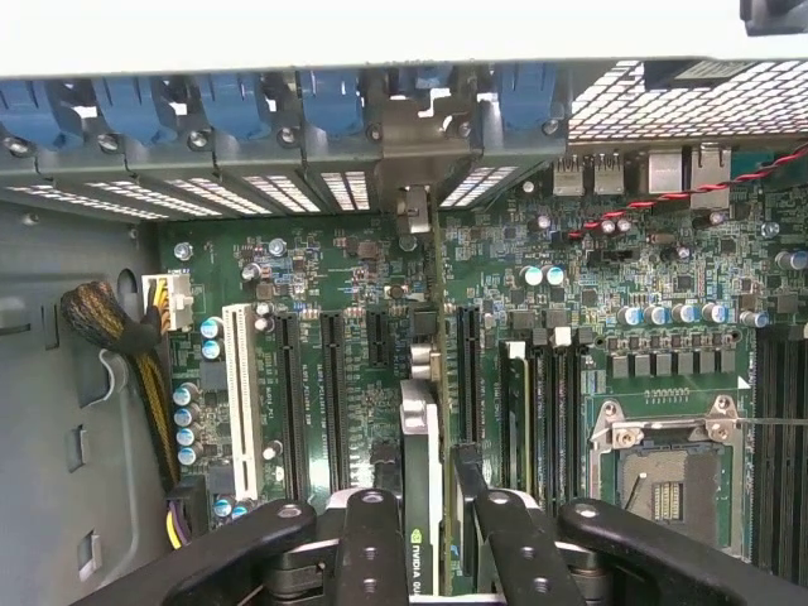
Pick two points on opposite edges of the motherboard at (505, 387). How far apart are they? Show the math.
Physical size ≈ 27.2 cm
Edges: (177, 411), (760, 369)
Size in pixels = √((760 − 177)² + (411 − 369)²) = 585 px
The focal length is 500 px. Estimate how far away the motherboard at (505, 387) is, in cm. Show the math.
Depth = focal length × physical size ÷ size in pixels = 500 × 27.2 ÷ 585 = 23.2 cm
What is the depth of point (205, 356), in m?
0.220
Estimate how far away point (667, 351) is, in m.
0.232
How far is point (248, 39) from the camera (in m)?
0.072
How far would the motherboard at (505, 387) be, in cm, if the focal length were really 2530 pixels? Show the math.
Depth = focal length × physical size ÷ size in pixels = 2530 × 27.2 ÷ 585 = 117.6 cm
